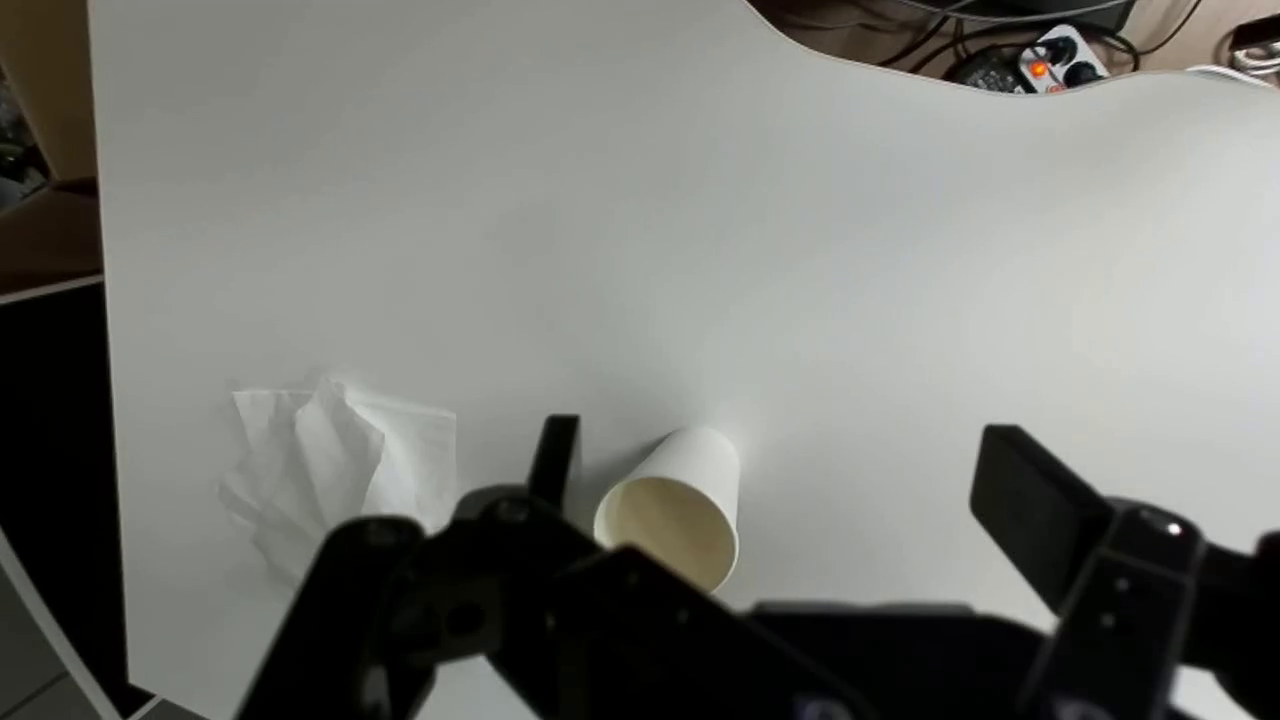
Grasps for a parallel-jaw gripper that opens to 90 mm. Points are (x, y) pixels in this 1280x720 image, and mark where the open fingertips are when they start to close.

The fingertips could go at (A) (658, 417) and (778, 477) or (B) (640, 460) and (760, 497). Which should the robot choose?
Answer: B

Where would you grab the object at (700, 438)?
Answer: [[641, 451], [757, 512]]

